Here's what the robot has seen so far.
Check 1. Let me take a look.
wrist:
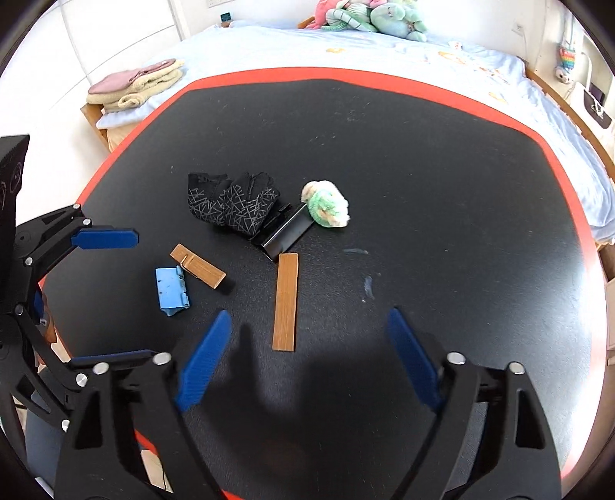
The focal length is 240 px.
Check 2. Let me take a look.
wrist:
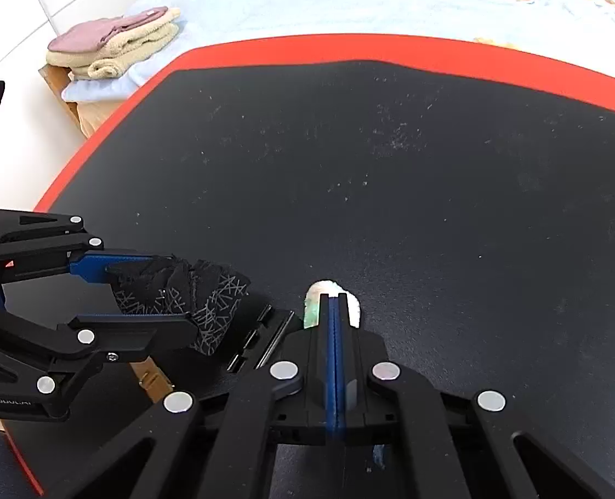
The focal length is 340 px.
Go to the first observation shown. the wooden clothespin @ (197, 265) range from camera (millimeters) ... 143
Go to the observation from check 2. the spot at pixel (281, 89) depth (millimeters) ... 286
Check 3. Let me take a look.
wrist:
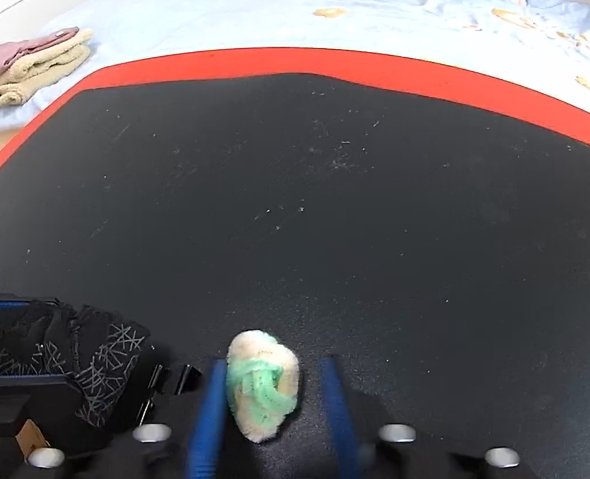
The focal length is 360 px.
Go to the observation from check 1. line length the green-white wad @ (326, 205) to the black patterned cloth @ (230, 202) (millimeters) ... 62
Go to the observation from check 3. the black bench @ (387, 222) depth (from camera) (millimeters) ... 168
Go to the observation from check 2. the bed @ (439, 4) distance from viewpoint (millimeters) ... 479
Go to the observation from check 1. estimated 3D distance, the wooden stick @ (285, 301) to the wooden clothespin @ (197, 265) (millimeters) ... 62
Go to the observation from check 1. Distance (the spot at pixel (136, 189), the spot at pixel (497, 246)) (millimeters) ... 354
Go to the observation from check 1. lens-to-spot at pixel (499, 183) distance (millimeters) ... 169
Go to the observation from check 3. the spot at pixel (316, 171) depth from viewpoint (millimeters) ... 195
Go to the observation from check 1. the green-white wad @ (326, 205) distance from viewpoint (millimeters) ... 151
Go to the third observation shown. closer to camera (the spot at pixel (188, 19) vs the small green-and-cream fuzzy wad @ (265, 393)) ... small green-and-cream fuzzy wad @ (265, 393)
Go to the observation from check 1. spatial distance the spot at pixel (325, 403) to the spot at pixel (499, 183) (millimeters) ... 241
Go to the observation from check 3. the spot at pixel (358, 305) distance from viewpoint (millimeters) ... 141
